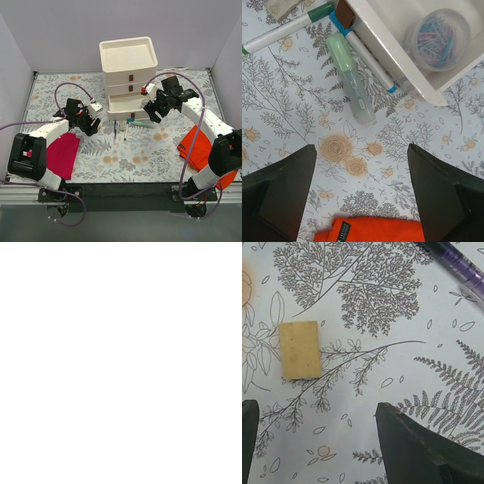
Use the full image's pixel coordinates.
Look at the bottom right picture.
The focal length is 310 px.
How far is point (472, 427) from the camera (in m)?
0.197
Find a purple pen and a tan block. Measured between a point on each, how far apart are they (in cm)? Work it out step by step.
Purple pen: pixel (452, 261), depth ≈ 17.5 cm
Tan block: pixel (299, 348), depth ≈ 17.4 cm
Offset across the image ≈ 10.0 cm
Depth offset = 17.5 - 17.4 = 0.1 cm
Distance = √(offset across the image² + depth offset²) = √(10.0² + 0.1²) = 10.0 cm
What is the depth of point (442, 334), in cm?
18.8
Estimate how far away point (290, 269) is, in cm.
18.0
